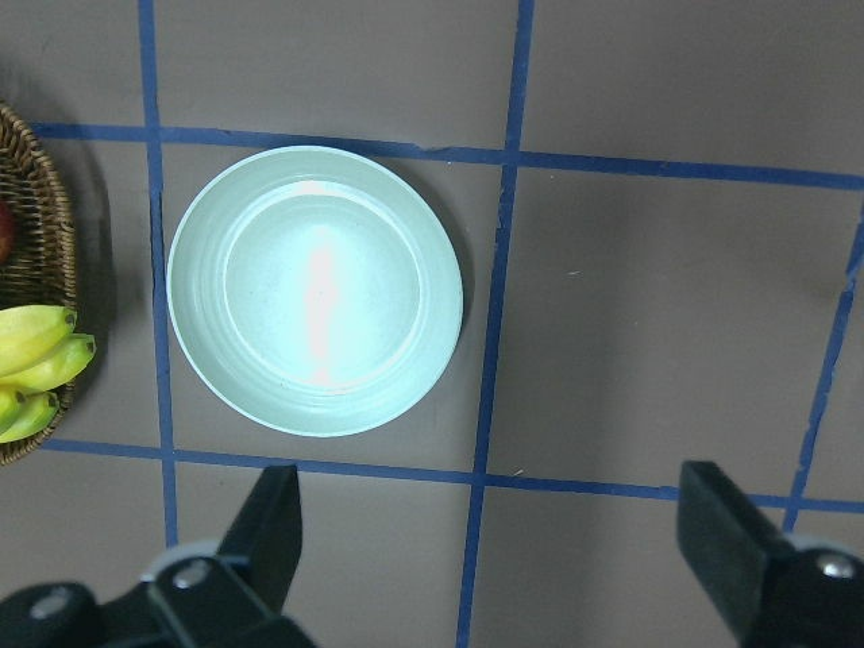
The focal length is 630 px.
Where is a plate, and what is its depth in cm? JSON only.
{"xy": [316, 282], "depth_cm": 43.0}
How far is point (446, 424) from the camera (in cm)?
46.3
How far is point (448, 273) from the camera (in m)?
0.413
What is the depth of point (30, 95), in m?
0.409
